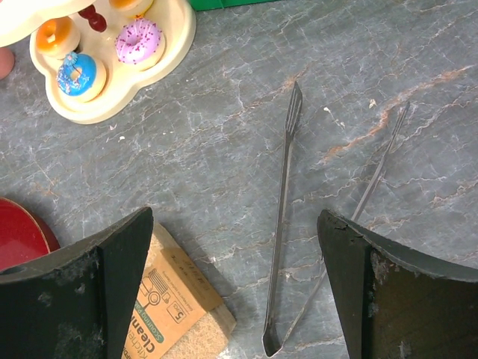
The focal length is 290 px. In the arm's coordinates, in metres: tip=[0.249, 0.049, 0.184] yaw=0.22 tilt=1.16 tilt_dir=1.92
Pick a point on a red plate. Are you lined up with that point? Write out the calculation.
Red plate: pixel (27, 238)
Where the gripper would land if it went straight down: (280, 236)
Error right in the image ≈ -0.348 m
Error up in the image ≈ 0.006 m
Image right, in the arm's axes = (cos(yaw), sin(yaw)) = (cos(0.22), sin(0.22)) = (0.976, 0.218)
Image up, in the arm's axes = (-sin(yaw), cos(yaw)) = (-0.218, 0.976)
Move = error right × image right + error up × image up = -0.348 × (0.976, 0.218) + 0.006 × (-0.218, 0.976) = (-0.341, -0.070) m
Target = tip + move = (0.249, 0.049) + (-0.341, -0.070) = (-0.092, -0.021) m
Distance to move = √((-0.341)² + (-0.070)²) = 0.348 m
Lined up (within 0.02 m)? 0.348 ≥ 0.02, so no
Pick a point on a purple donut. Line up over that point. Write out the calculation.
Purple donut: pixel (138, 40)
Where the gripper would land if it went straight down: (280, 236)
Error right in the image ≈ -0.170 m
Error up in the image ≈ 0.257 m
Image right, in the arm's axes = (cos(yaw), sin(yaw)) = (cos(0.22), sin(0.22)) = (0.976, 0.218)
Image up, in the arm's axes = (-sin(yaw), cos(yaw)) = (-0.218, 0.976)
Move = error right × image right + error up × image up = -0.170 × (0.976, 0.218) + 0.257 × (-0.218, 0.976) = (-0.222, 0.214) m
Target = tip + move = (0.249, 0.049) + (-0.222, 0.214) = (0.027, 0.263) m
Distance to move = √((-0.222)² + 0.214²) = 0.308 m
Lined up already (within 0.02 m)? 0.308 ≥ 0.02, so no
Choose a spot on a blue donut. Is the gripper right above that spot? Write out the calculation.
Blue donut: pixel (82, 63)
Where the gripper would land if it went straight down: (280, 236)
Error right in the image ≈ -0.254 m
Error up in the image ≈ 0.238 m
Image right, in the arm's axes = (cos(yaw), sin(yaw)) = (cos(0.22), sin(0.22)) = (0.976, 0.218)
Image up, in the arm's axes = (-sin(yaw), cos(yaw)) = (-0.218, 0.976)
Move = error right × image right + error up × image up = -0.254 × (0.976, 0.218) + 0.238 × (-0.218, 0.976) = (-0.300, 0.177) m
Target = tip + move = (0.249, 0.049) + (-0.300, 0.177) = (-0.051, 0.226) m
Distance to move = √((-0.300)² + 0.177²) = 0.348 m
Lined up (within 0.02 m)? 0.348 ≥ 0.02, so no
